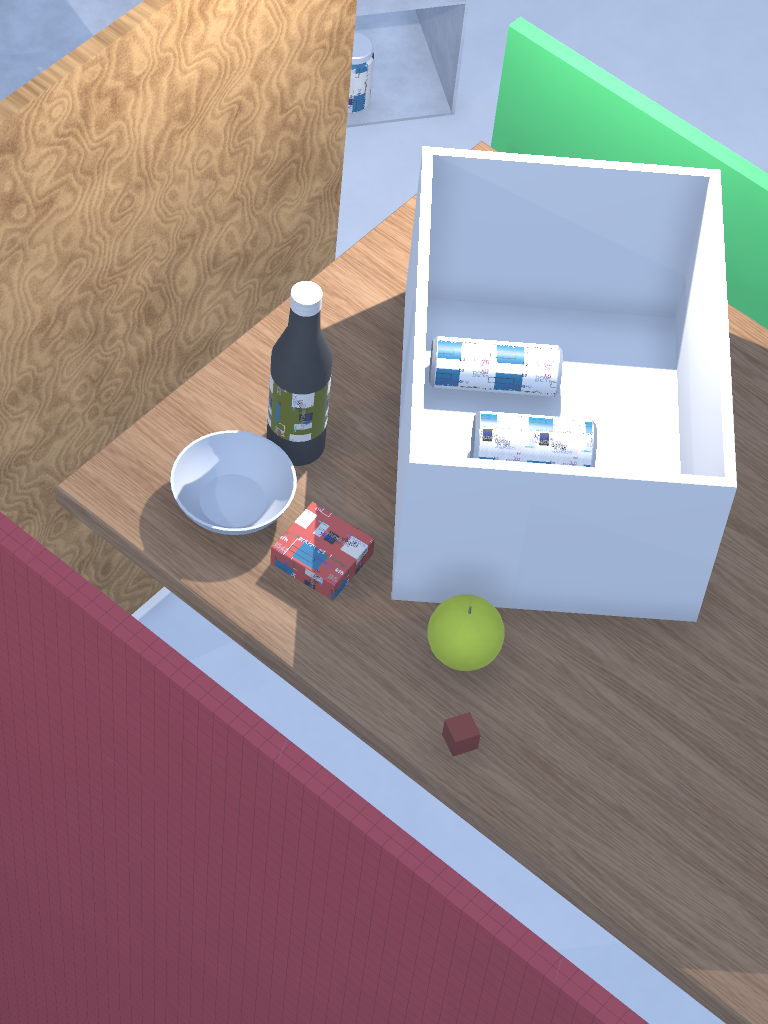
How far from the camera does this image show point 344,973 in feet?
6.409

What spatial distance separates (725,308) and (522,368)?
25.0 cm

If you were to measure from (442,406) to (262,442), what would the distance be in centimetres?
20.4

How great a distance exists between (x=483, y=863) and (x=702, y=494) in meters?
0.989

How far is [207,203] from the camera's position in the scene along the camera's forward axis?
2926 millimetres

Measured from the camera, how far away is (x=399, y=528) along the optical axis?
246.3 cm

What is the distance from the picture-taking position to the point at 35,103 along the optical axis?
2.532 metres

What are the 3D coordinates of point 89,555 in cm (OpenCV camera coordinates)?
(-36.5, 5.4, 321.4)

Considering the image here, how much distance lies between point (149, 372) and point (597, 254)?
62.4 centimetres

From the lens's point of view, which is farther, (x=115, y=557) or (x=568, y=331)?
(x=115, y=557)

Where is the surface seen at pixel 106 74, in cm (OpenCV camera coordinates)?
(-27.9, -43.9, 260.3)

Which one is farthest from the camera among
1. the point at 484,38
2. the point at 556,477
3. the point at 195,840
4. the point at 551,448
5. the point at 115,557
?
the point at 484,38

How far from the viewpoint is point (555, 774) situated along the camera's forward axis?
242.6 centimetres

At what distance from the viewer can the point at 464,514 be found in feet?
7.918

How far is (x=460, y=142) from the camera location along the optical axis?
3976 mm

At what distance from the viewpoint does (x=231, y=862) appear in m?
1.971

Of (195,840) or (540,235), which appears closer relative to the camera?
(195,840)
